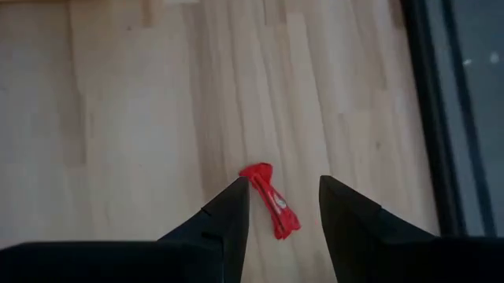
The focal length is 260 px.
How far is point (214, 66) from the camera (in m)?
0.283
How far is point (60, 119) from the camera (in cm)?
25.4
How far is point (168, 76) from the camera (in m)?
0.274
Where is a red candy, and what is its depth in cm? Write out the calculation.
Position in the image: (270, 200)
Endpoints: (252, 164), (291, 232)
Apparent size = √((291 - 252)² + (232 - 164)²) = 78 px
Actual size ≈ 8.2 cm
Distance = focal length · actual size / apparent size = 260 · 8.2 / 78 = 27.3 cm
